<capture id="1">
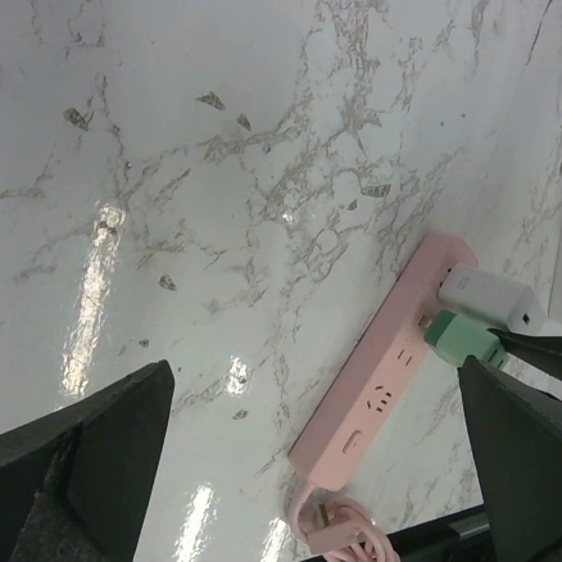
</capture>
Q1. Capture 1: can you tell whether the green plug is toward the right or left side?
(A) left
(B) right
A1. (B)

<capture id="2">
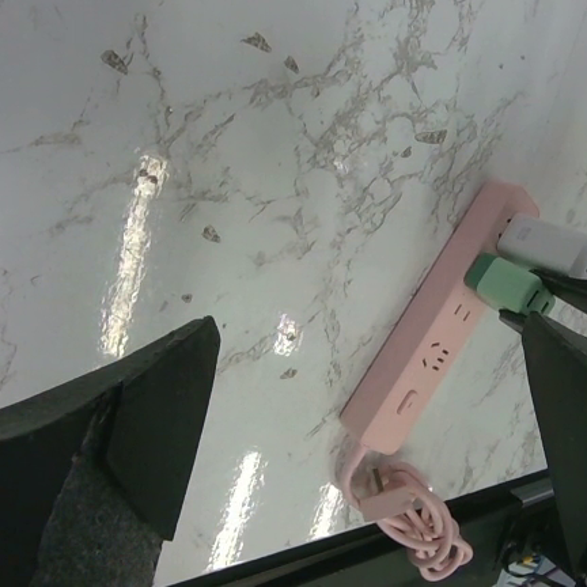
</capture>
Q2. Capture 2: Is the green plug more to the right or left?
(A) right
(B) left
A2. (A)

